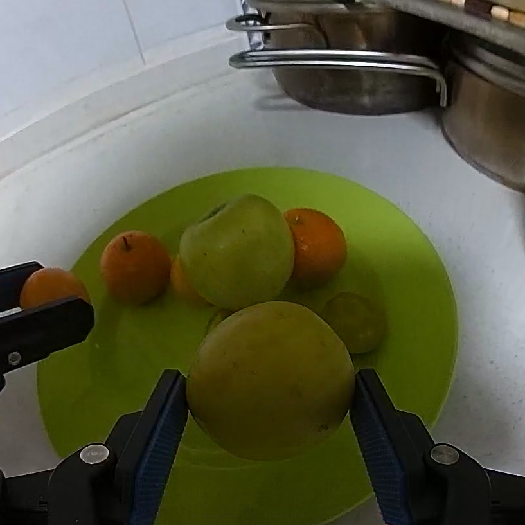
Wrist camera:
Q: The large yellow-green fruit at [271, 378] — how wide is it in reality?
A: Roughly 47 millimetres.
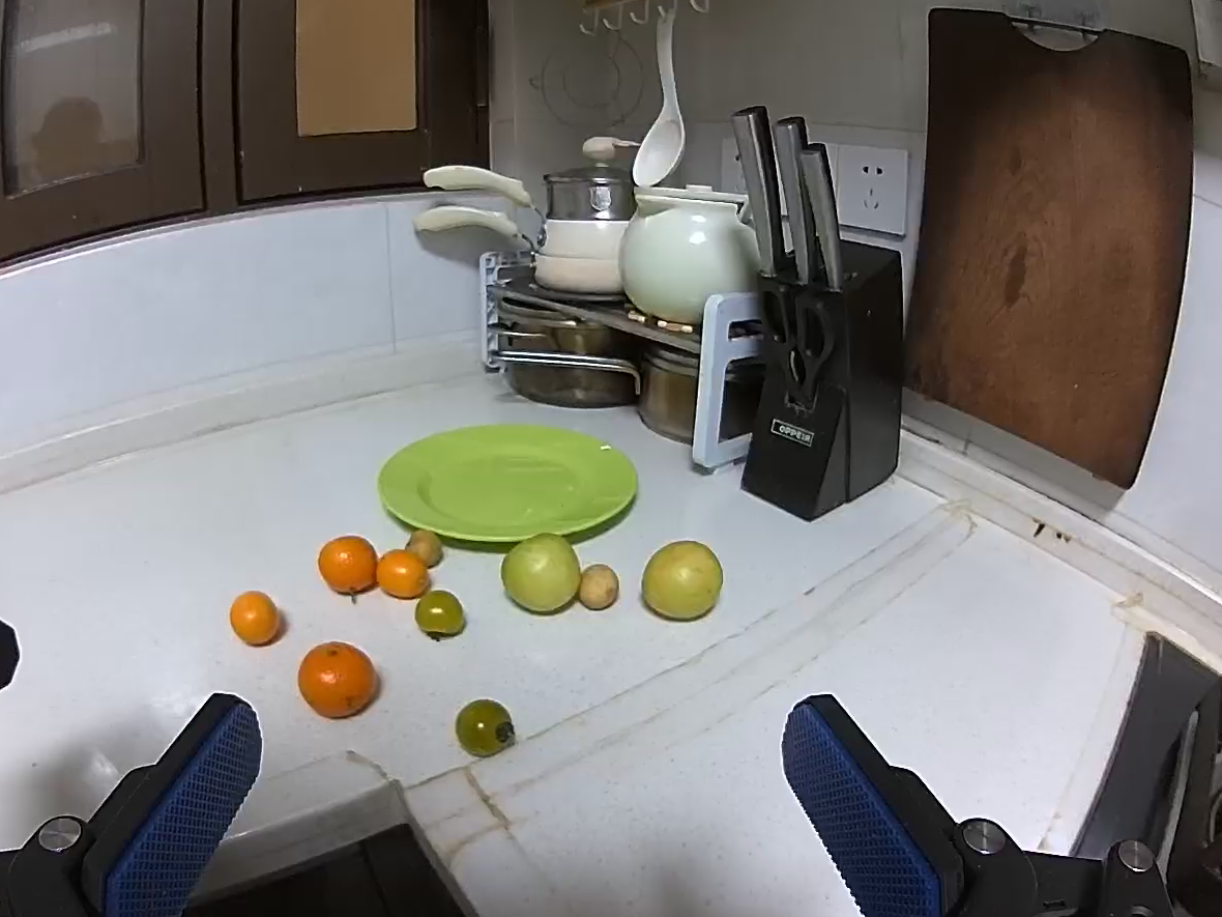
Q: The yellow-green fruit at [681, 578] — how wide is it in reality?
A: Roughly 50 millimetres.
